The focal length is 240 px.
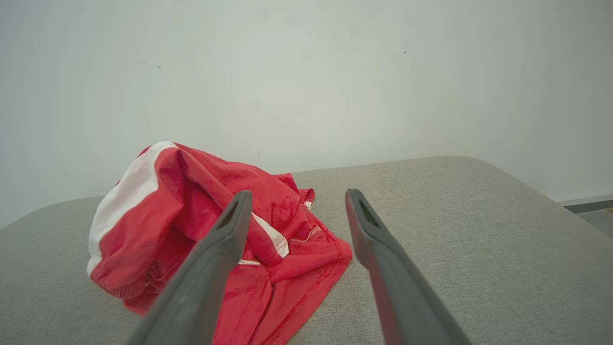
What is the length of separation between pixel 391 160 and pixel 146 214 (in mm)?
577

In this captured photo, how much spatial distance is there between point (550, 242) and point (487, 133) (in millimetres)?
445

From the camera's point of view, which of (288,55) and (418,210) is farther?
(288,55)

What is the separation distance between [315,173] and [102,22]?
0.584 m

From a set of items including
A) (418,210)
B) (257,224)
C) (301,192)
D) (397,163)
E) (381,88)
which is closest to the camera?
(257,224)

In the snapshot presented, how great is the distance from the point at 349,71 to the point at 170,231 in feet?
1.661

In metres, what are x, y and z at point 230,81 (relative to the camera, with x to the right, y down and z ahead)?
(-0.186, -0.260, 0.546)

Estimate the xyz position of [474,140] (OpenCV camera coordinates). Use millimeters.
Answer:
(437, -133, 604)

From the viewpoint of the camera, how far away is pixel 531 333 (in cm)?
17.8

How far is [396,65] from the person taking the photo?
0.530m

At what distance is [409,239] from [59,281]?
0.446m

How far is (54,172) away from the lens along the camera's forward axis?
0.649 m

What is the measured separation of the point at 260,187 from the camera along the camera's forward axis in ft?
0.934

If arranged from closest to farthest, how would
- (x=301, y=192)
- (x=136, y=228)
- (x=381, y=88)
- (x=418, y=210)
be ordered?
1. (x=136, y=228)
2. (x=418, y=210)
3. (x=301, y=192)
4. (x=381, y=88)

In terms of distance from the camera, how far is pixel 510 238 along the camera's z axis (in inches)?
10.39

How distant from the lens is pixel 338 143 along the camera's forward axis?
0.614 metres

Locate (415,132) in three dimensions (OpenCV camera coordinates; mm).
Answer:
(276, -153, 597)

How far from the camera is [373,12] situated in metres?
0.484

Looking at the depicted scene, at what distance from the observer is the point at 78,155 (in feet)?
2.057

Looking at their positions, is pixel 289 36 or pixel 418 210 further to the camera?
pixel 289 36

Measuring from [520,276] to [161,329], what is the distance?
30.0 cm

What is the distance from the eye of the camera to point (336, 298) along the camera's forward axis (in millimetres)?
225

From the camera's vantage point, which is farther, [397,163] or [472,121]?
[472,121]
